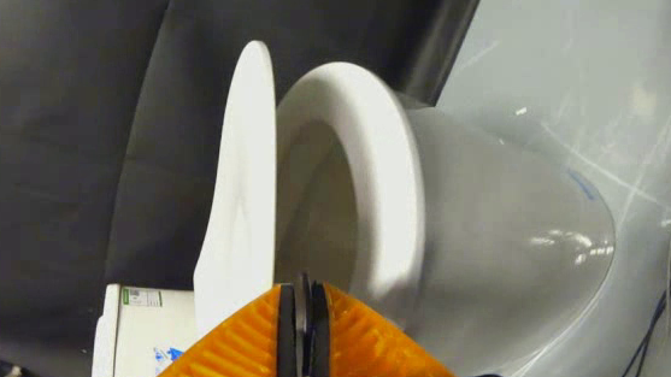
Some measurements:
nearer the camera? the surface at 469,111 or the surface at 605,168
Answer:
surface at 605,168
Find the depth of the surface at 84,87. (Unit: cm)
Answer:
57
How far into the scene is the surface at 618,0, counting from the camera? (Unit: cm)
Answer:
40
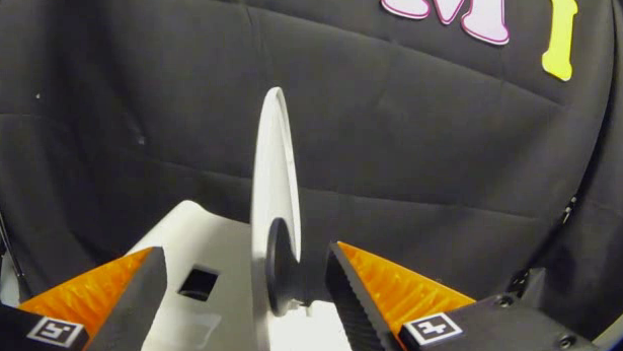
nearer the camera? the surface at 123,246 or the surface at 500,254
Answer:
surface at 123,246
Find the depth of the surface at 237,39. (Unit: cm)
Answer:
60
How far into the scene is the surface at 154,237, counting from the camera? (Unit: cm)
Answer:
35
